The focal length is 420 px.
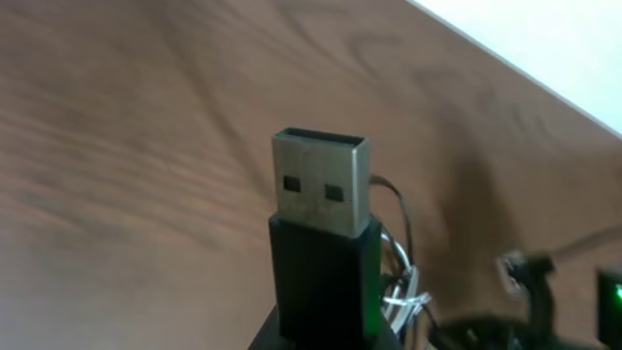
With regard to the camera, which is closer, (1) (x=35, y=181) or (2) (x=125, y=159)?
(1) (x=35, y=181)

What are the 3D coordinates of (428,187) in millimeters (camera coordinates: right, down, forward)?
(149, 16, 518)

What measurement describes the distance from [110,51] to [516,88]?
60.3 centimetres

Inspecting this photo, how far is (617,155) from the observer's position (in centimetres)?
86.3

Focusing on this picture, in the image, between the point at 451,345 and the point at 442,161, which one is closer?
the point at 451,345

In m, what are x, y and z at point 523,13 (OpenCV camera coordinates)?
(0.283, -0.216, 0.530)

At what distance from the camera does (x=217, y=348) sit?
35.4cm

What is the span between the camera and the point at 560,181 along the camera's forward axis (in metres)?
0.708

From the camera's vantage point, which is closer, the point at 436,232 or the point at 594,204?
the point at 436,232

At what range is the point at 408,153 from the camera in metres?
0.506

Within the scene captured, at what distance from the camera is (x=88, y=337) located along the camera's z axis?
305 mm

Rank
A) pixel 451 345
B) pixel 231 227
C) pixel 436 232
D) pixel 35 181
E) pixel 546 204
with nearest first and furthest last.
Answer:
pixel 35 181
pixel 231 227
pixel 451 345
pixel 436 232
pixel 546 204

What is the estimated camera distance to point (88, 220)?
1.023ft

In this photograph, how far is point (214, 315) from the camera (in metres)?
0.355

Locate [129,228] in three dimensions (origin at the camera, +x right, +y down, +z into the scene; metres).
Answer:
(-0.140, 0.041, 0.326)

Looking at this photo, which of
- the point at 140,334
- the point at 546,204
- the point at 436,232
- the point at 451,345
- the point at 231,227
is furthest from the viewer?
the point at 546,204

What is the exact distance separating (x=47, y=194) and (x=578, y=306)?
78.0 centimetres

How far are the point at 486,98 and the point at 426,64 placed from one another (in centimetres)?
13.5

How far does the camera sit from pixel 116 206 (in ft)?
1.060

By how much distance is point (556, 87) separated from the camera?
0.713 meters

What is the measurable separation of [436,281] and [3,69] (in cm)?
47.4

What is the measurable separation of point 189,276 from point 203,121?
133 mm

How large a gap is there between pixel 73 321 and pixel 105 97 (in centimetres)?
16.6
